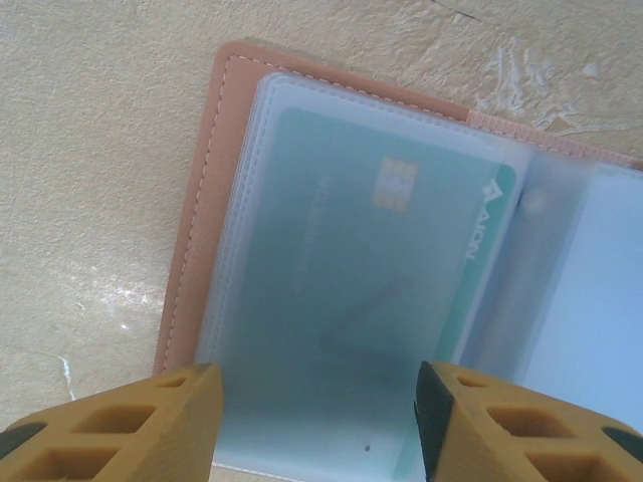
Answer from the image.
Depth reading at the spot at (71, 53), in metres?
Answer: Maybe 0.089 m.
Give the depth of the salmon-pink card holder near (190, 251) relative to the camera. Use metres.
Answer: About 0.097 m.
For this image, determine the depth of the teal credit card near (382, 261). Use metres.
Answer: Approximately 0.092 m.
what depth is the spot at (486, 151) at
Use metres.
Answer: The depth is 0.088 m.
